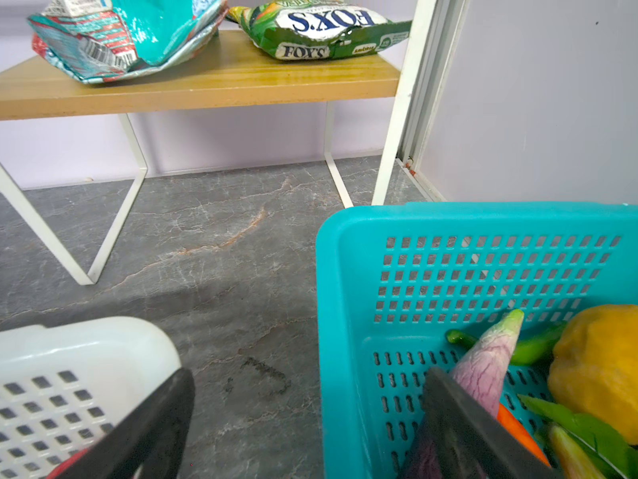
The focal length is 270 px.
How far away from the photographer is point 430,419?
92 millimetres

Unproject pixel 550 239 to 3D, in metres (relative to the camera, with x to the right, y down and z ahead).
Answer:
(0.157, 0.000, 0.189)

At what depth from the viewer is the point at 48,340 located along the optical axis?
4.48 inches

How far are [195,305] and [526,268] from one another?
0.887ft

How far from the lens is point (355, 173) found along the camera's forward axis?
402mm

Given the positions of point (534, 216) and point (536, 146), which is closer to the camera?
point (534, 216)

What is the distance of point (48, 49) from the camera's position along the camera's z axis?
14.6 centimetres

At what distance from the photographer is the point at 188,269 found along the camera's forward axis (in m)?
0.273

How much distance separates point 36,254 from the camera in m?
0.281

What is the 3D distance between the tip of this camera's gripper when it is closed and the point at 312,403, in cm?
12.0

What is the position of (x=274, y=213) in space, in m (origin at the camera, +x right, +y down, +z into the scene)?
(-0.057, -0.031, 0.337)

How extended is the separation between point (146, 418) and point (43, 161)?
0.488m

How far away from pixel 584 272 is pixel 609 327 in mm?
43

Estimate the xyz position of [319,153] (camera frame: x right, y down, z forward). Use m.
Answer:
(0.000, -0.132, 0.438)

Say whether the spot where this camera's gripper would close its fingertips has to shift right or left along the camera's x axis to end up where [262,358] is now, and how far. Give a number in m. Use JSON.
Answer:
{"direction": "left", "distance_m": 0.041}

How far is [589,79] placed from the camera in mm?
236

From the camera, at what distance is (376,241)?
0.182m

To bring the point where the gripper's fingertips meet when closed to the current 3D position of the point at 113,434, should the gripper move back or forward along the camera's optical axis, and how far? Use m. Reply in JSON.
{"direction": "back", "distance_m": 0.031}

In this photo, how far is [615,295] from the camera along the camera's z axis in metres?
0.211

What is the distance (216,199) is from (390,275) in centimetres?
25.4

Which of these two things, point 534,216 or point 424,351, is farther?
point 424,351

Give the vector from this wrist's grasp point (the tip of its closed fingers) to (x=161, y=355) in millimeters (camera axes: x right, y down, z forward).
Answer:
(-61, -2, 15)

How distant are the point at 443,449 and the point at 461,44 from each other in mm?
436

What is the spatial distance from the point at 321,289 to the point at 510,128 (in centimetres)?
31.3

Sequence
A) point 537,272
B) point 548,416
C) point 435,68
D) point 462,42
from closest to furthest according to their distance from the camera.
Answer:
1. point 548,416
2. point 537,272
3. point 462,42
4. point 435,68

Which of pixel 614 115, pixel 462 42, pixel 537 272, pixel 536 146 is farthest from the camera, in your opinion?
pixel 462 42
